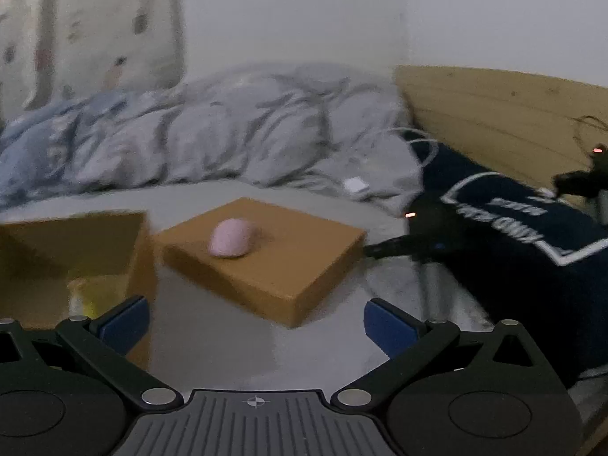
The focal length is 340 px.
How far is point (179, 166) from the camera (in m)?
0.973
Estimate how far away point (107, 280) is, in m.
0.503
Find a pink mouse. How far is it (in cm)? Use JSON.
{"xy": [231, 238], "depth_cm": 50.6}
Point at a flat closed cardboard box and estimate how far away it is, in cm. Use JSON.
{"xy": [265, 258], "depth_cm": 49.5}
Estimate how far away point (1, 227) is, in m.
0.440
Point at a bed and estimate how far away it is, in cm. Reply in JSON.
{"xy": [217, 348], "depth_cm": 39.1}
